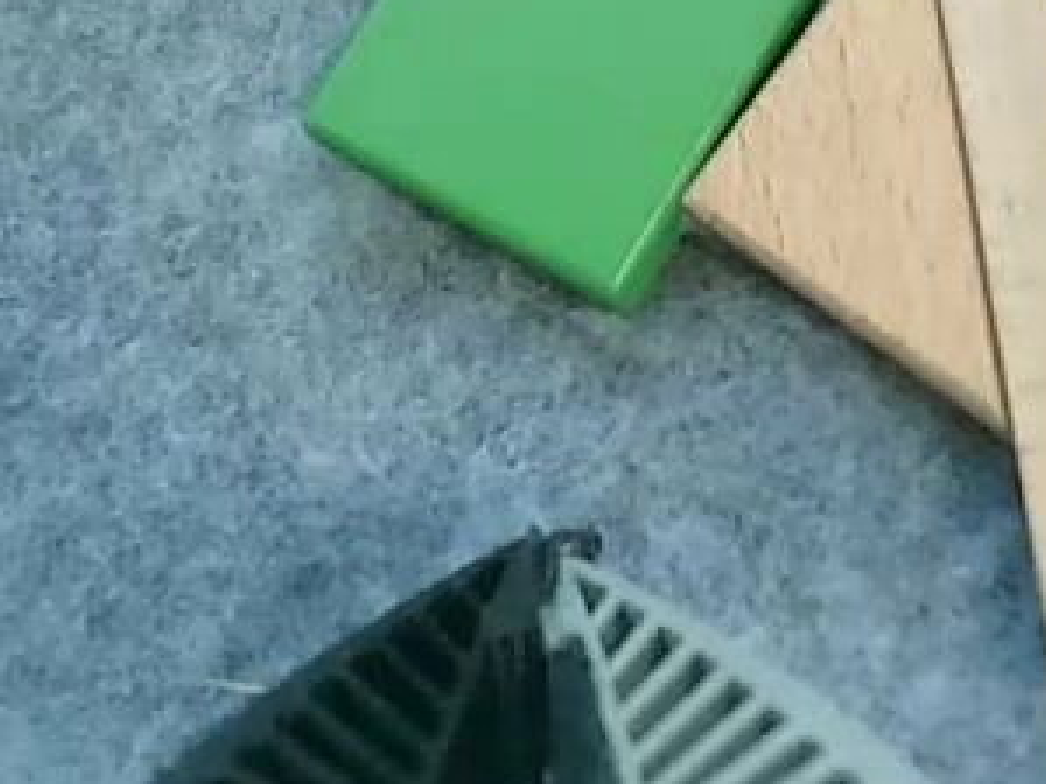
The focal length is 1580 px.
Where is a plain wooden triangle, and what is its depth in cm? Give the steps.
Position in the image: (865, 180)
Edges: (686, 206), (959, 160)
Size in pixels = sqrt((959 - 686)^2 + (206 - 160)^2) = 277 px
Actual size: about 2.4 cm
Distance = focal length * actual size / size in pixels = 1580 * 2.4 / 277 = 13.7 cm
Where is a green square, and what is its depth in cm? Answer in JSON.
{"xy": [561, 47], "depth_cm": 14.5}
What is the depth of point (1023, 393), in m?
0.130
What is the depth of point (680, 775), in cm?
9.8
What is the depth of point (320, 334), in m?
0.159
